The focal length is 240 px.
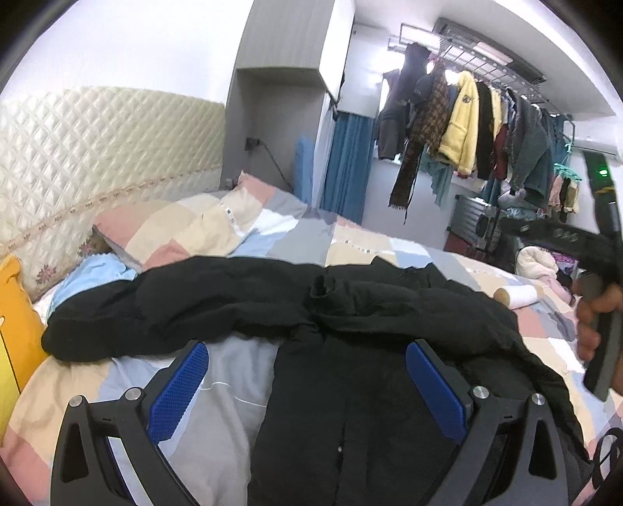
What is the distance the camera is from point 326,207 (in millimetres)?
2266

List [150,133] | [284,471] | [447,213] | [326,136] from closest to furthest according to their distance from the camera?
[284,471] → [150,133] → [326,136] → [447,213]

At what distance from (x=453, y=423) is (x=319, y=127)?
5.184 ft

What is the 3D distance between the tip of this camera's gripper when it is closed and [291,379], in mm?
156

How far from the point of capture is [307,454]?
0.173 m

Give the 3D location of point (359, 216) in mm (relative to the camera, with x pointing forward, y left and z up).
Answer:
(2297, -506, 550)

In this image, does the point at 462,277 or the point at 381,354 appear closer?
the point at 381,354

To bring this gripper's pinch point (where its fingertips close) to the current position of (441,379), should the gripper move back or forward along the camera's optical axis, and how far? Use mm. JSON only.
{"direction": "back", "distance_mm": 56}

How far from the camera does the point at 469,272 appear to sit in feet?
2.609

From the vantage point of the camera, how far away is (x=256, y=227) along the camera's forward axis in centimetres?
80.1

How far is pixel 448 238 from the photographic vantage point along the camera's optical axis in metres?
2.202

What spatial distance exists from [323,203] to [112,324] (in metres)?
2.186

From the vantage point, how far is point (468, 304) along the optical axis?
360 mm

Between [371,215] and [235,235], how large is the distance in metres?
1.923

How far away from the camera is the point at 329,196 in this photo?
220.8 cm

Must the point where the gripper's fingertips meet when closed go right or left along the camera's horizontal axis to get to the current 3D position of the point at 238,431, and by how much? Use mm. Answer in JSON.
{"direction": "left", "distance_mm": 76}

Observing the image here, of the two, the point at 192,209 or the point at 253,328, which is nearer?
the point at 253,328

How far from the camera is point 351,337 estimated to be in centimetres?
35.2

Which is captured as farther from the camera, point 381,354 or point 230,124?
point 230,124

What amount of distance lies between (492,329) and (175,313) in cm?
50.1

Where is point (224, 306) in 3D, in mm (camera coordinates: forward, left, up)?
(317, 116, -47)

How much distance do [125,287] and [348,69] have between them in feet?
7.726

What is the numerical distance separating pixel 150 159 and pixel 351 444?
3.044 feet

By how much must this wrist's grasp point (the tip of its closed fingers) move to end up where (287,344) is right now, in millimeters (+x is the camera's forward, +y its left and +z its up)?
(191, 29, -65)

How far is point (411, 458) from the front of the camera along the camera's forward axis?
17.5cm

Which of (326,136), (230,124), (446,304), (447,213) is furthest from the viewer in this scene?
(447,213)

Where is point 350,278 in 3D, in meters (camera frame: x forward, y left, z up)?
(0.519, -0.092, -0.015)
